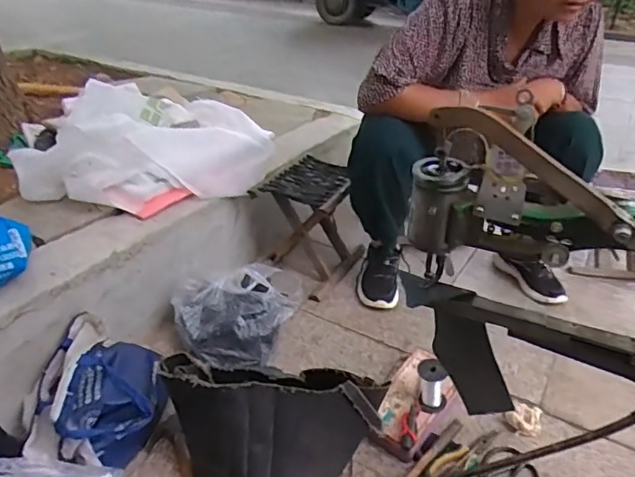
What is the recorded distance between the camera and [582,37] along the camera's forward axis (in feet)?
3.727

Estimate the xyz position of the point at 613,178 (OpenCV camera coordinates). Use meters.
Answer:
(0.896, -0.181, 1.567)

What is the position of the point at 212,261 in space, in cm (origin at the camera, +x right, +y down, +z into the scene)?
(-28.4, 6.1, 140.6)

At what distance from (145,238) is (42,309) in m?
0.266

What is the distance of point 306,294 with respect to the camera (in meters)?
1.407

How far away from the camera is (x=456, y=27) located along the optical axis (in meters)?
1.069

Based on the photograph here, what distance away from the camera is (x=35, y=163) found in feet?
3.913

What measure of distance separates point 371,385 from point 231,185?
2.540 feet

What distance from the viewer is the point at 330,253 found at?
1.536m

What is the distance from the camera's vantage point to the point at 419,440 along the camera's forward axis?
99.3 cm

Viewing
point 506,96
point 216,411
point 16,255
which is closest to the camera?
point 216,411

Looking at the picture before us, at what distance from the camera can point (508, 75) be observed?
3.738 ft

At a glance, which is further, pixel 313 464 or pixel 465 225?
pixel 313 464

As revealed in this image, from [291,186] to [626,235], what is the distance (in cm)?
100.2

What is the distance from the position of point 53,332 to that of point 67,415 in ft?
0.621

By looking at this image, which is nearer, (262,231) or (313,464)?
(313,464)

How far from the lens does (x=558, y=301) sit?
1.348m

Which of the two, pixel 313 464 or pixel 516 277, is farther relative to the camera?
pixel 516 277

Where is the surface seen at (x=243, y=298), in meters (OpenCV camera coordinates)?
(-0.175, 0.141, 1.220)

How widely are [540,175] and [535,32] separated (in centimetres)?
76.8

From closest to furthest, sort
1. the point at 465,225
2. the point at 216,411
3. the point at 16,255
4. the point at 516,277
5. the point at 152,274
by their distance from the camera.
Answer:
the point at 465,225 → the point at 216,411 → the point at 16,255 → the point at 152,274 → the point at 516,277

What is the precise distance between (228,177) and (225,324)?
1.456ft

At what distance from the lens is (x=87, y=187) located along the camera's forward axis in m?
1.202
